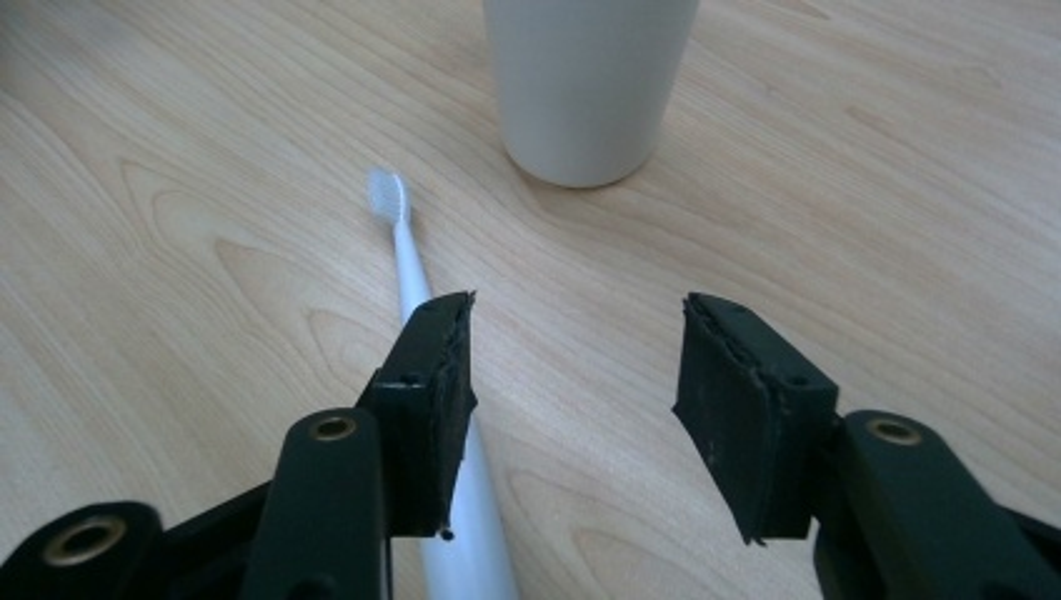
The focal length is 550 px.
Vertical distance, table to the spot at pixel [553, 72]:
6.1 cm
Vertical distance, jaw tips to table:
8.5 cm
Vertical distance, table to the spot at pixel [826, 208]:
0.0 cm
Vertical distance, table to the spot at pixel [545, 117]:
3.9 cm
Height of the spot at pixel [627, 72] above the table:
6.0 cm
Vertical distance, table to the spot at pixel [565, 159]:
1.9 cm
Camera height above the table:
18.9 cm
